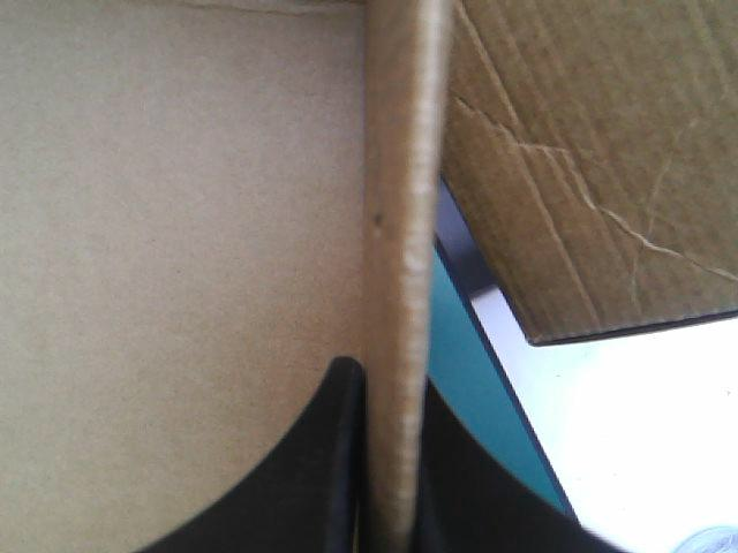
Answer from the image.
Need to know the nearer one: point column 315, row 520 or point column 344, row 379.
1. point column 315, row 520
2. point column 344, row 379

1. point column 315, row 520

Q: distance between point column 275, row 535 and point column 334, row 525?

8 mm

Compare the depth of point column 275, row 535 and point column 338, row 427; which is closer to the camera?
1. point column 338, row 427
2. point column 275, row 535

2. point column 275, row 535

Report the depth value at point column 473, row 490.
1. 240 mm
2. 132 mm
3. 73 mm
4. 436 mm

3. 73 mm

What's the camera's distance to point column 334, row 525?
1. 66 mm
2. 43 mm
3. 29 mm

1. 66 mm

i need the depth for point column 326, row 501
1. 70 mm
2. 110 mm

1. 70 mm

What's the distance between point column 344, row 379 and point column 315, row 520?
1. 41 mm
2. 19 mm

1. 41 mm

